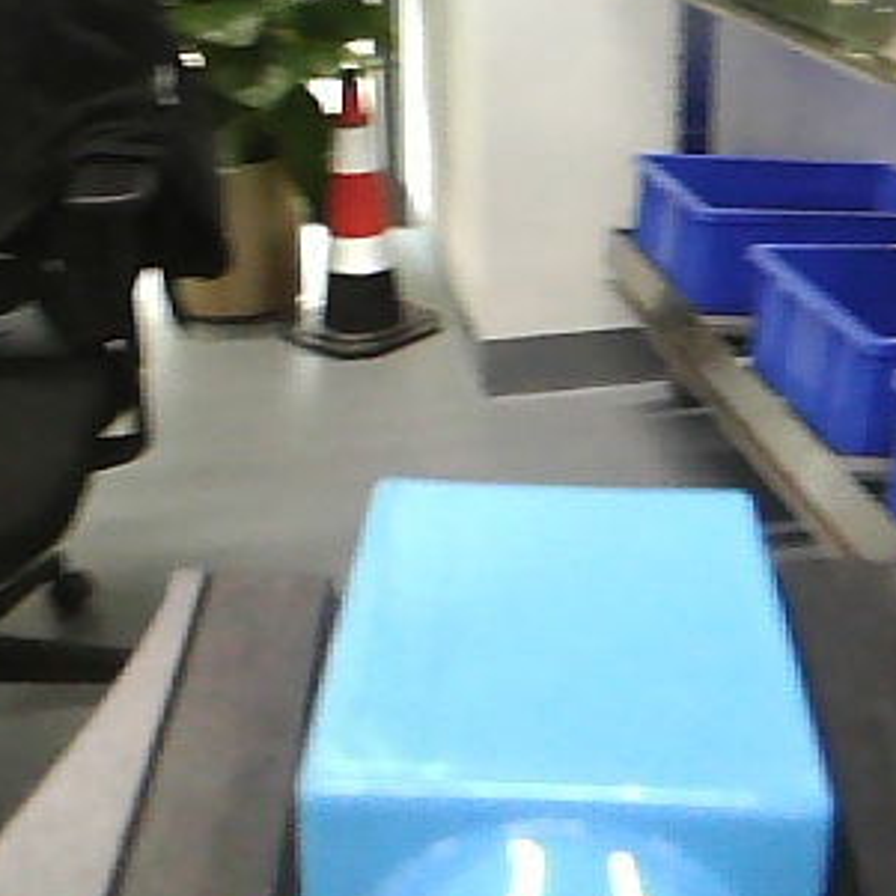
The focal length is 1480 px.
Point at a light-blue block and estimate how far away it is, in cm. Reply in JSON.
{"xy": [567, 805], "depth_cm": 7.9}
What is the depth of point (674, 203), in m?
2.089
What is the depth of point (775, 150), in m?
2.452
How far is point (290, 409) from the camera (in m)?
2.514
